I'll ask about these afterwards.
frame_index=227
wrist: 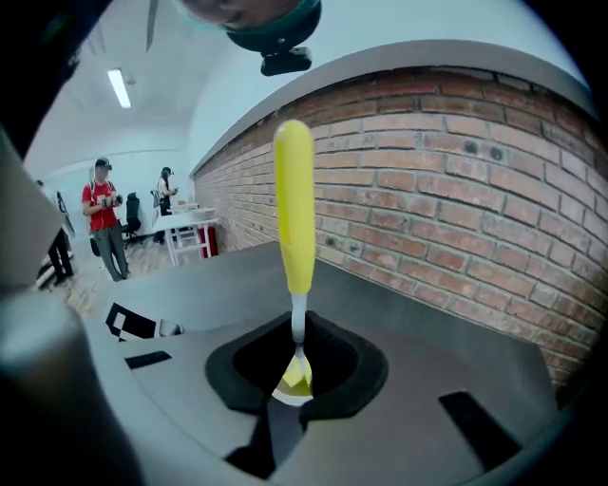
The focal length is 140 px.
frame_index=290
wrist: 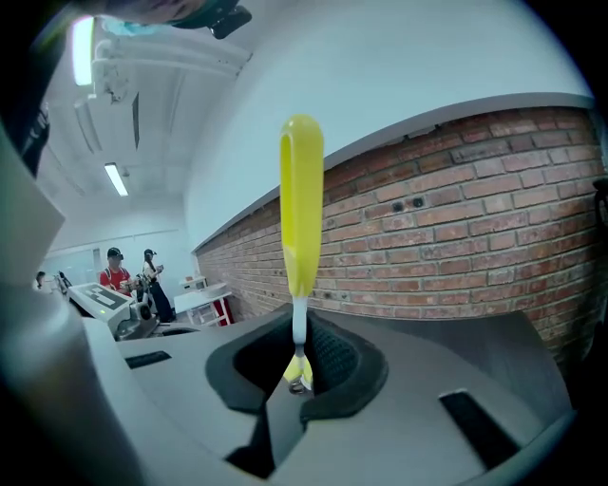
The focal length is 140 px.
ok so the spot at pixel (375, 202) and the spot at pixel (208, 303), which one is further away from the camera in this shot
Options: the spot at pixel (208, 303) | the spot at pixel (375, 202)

the spot at pixel (208, 303)

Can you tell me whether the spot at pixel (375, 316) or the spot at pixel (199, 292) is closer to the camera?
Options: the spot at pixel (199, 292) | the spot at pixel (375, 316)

the spot at pixel (375, 316)

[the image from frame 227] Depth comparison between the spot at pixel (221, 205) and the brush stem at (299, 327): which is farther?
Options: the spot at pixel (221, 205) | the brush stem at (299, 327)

the spot at pixel (221, 205)

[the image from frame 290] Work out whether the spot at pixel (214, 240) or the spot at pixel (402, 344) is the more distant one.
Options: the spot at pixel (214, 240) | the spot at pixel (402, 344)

the spot at pixel (214, 240)

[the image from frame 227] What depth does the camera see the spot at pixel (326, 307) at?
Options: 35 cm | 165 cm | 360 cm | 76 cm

35 cm

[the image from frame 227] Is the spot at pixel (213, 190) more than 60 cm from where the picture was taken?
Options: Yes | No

Yes

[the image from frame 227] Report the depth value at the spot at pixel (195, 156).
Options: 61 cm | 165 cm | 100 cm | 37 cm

165 cm

